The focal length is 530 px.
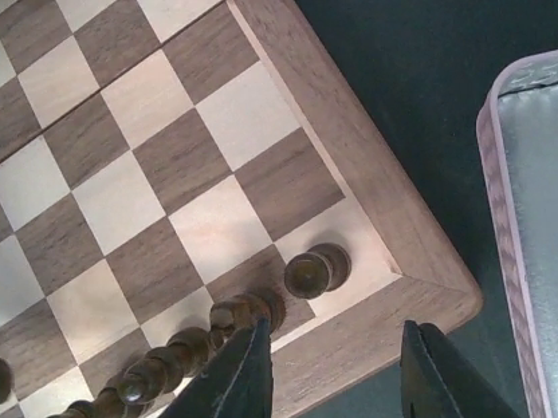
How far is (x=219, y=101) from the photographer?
0.642 feet

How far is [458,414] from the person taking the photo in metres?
0.061

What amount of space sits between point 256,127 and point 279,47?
3.1 cm

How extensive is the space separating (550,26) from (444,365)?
16.4 centimetres

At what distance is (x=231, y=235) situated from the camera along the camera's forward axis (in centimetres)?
19.4

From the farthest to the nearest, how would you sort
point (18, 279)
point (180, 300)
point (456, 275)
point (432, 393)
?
1. point (18, 279)
2. point (180, 300)
3. point (456, 275)
4. point (432, 393)

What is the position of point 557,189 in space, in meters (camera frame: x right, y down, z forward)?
(0.100, -0.007, 0.181)

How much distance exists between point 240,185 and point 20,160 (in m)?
0.096

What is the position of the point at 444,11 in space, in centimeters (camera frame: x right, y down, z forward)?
(6.5, -7.8, 19.6)

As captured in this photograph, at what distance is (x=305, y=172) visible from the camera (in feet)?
0.610

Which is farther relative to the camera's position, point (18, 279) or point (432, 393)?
point (18, 279)

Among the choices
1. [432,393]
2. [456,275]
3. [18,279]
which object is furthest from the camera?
[18,279]

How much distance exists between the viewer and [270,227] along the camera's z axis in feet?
0.621

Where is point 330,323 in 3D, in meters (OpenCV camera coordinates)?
(0.018, 0.039, 0.183)

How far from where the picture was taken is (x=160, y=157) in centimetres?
20.3

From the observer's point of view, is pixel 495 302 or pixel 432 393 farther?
pixel 495 302

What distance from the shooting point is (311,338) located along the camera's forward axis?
7.27 inches

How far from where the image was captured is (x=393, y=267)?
0.177m

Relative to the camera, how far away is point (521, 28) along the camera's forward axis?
7.41 inches

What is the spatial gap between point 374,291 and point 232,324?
0.051 meters

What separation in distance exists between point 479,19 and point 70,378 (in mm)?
210

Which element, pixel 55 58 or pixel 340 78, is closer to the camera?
pixel 340 78
